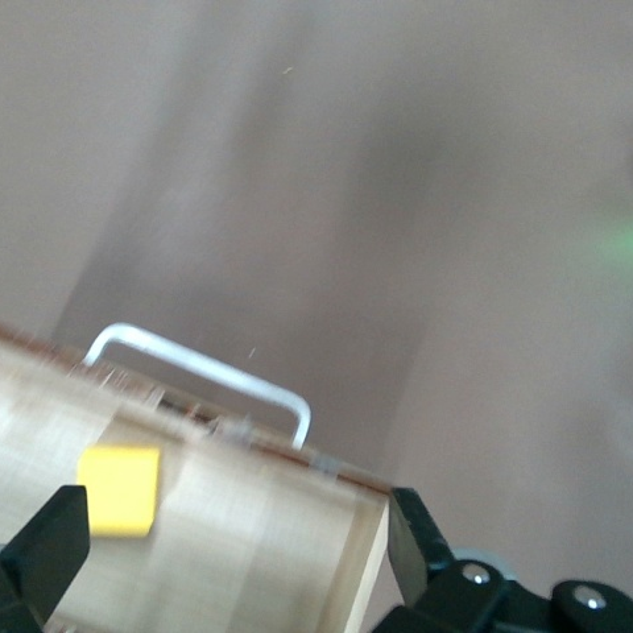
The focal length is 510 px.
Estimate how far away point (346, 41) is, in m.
0.586
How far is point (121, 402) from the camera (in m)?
0.359
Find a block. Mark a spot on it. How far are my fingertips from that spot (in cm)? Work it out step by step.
Where the fingertips would meet: at (238, 515), depth ≈ 16.4 cm
Block: at (119, 489), depth ≈ 35.5 cm
Ahead = object depth − fingertip depth = 35.5 − 16.4 = 19.1 cm
Right of the fingertips ≈ -9.5 cm
Down from the fingertips ≈ 5.5 cm
Straight-line distance = √(ahead² + right² + down²) = √(19.1² + (-9.5)² + 5.5²) = 22.0 cm
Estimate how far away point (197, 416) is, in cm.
34.4
